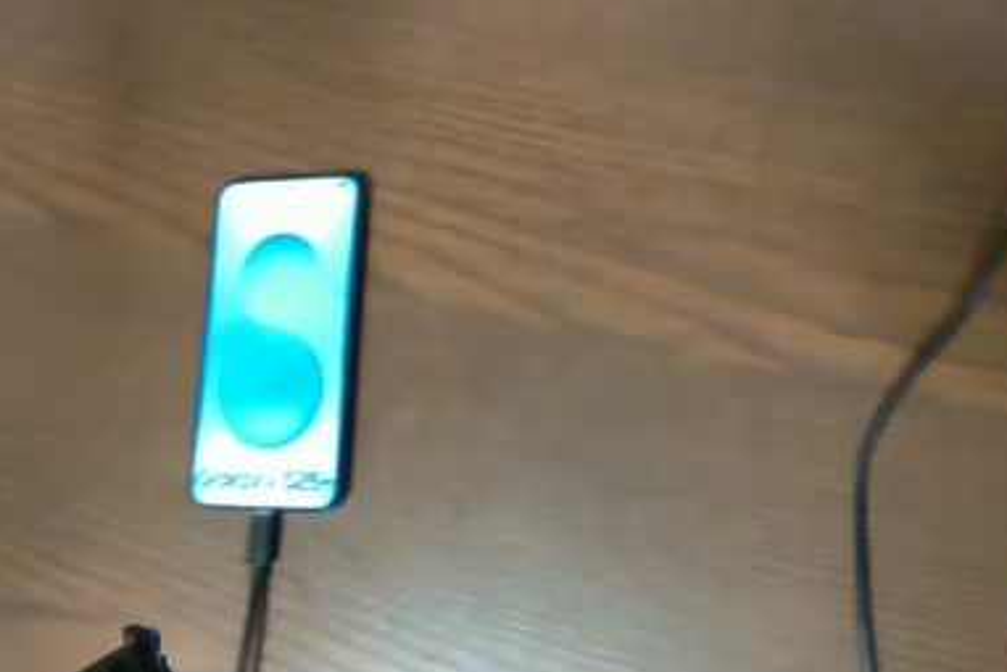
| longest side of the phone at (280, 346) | 0.15 meters. |
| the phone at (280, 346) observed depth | 0.40 meters. |
